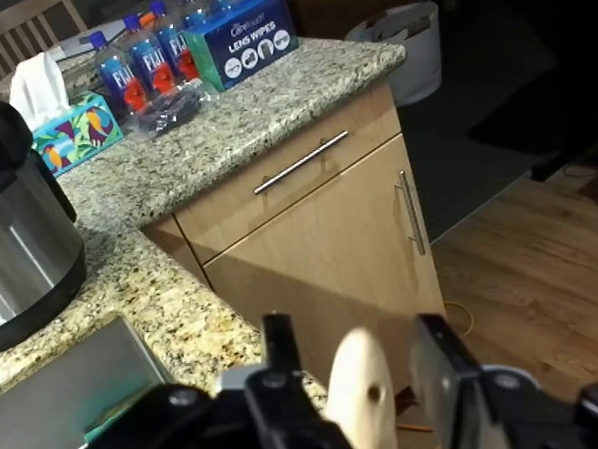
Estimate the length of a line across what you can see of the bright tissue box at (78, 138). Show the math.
Real size ≈ 8.9 cm
Opposite edges: (64, 115), (90, 157)
Size in the image = √((90 − 64)² + (157 − 115)²) = 49 px
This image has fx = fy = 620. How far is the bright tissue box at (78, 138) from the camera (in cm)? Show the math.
Distance from the camera = focal length × real size / size in the image = 620 × 8.9 / 49 = 112.6 cm
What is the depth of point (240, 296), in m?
1.12
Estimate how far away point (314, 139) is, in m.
1.05
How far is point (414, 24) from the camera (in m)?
2.50
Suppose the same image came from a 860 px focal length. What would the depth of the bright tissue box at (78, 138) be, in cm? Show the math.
Distance from the camera = focal length × real size / size in the image = 860 × 8.9 / 49 = 156.2 cm
